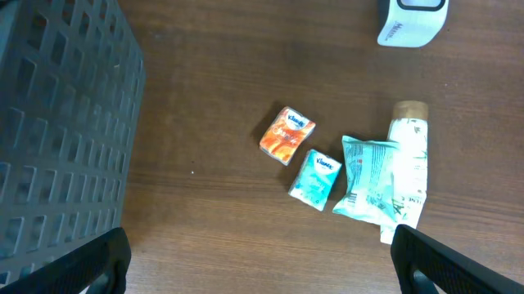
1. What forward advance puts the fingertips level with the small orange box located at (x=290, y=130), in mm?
The small orange box located at (x=290, y=130) is 296 millimetres ahead.
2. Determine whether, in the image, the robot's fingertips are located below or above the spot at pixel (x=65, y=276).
In the image, the robot's fingertips are above the spot at pixel (x=65, y=276).
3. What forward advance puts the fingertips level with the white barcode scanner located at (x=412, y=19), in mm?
The white barcode scanner located at (x=412, y=19) is 378 millimetres ahead.
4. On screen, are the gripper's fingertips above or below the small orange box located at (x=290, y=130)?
In the 2D image, the gripper's fingertips are below the small orange box located at (x=290, y=130).
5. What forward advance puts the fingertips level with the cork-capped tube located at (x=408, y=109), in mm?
The cork-capped tube located at (x=408, y=109) is 304 millimetres ahead.
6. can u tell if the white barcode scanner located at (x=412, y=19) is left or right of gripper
I'm going with right.
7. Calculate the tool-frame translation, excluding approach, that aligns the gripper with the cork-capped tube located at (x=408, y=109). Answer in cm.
The in-plane displacement from the gripper axis to the cork-capped tube located at (x=408, y=109) amounts to 21.3 centimetres to the right and 4.9 centimetres down.
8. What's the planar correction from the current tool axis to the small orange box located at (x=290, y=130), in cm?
Aligning the claw with the small orange box located at (x=290, y=130) in the gripper frame takes 4.0 centimetres to the right and 7.9 centimetres down.
